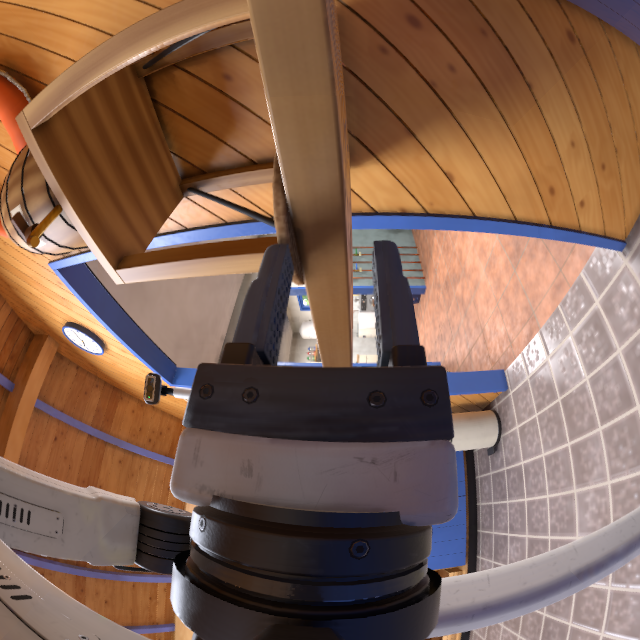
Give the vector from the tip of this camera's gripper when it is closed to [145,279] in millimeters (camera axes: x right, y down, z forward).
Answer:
(-287, -36, 272)

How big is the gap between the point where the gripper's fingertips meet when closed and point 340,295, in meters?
0.039

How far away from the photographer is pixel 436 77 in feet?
1.165

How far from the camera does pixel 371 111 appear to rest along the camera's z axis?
43.3 centimetres

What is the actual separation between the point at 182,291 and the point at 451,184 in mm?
2482

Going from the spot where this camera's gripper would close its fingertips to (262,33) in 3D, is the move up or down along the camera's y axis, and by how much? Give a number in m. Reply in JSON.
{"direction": "up", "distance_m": 0.063}

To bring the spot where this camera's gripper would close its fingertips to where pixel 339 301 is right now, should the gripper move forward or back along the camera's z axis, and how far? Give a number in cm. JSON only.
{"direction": "forward", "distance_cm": 4.0}

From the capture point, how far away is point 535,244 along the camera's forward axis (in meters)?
1.094

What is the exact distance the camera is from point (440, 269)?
2.821 metres

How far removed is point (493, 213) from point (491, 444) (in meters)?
1.483

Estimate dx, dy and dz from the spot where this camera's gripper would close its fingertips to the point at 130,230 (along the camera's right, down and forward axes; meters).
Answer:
(-0.341, -0.129, 0.285)

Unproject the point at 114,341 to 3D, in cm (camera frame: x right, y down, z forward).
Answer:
(-112.3, 11.7, 128.0)

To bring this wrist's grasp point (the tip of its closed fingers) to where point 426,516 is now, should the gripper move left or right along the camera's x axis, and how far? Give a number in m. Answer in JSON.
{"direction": "right", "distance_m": 0.017}

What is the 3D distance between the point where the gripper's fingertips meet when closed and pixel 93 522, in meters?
0.355

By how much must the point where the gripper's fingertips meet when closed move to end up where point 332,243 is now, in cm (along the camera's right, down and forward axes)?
(0.1, -0.7, 0.5)

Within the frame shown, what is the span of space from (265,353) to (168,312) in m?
2.508

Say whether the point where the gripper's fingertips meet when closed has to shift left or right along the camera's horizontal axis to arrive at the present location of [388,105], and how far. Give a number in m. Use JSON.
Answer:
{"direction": "right", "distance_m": 0.123}

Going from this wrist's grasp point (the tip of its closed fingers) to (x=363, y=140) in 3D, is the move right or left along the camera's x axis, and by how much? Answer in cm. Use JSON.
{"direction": "right", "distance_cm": 8.1}

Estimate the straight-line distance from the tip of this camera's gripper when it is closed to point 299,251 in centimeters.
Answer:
2.0

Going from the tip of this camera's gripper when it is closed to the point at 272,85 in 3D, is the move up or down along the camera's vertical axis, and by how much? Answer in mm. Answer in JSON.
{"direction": "up", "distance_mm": 51}
